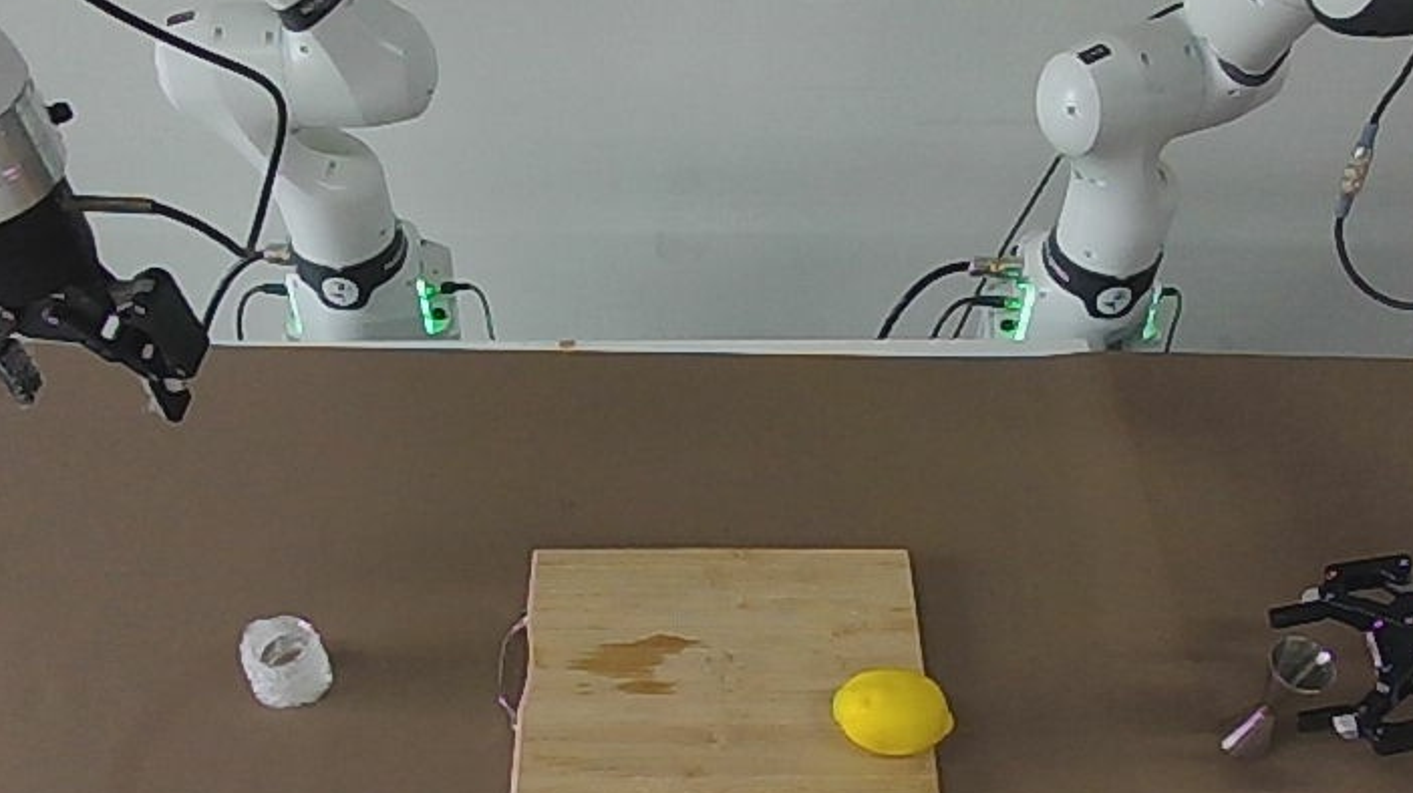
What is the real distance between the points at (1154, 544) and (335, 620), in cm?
72.3
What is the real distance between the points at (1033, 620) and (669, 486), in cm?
34.9
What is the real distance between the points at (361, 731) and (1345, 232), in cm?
171.2
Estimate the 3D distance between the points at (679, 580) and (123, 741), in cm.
46.5
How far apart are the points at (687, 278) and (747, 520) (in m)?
0.960
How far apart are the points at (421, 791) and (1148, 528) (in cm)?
67.5
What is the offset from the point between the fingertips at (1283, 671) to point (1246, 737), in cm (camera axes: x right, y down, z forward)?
0.2, 5.8, 6.5
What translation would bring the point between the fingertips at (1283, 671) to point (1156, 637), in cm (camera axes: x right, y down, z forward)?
-4.8, -2.0, 12.6
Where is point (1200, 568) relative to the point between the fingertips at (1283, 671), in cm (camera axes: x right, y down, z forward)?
0.7, -7.8, 17.0
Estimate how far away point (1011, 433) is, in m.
1.193
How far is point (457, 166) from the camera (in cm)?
180.7
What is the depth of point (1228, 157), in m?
1.821
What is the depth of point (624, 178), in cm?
182.9
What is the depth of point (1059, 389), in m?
1.225
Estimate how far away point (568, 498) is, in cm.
113.9
